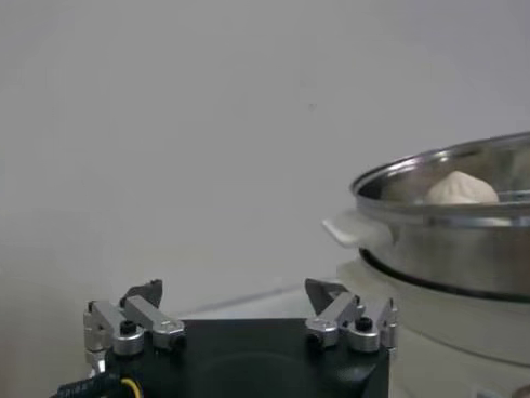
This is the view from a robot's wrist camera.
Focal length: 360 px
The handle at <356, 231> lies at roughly 0.328 m from the camera.
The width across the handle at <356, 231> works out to 0.059 m.
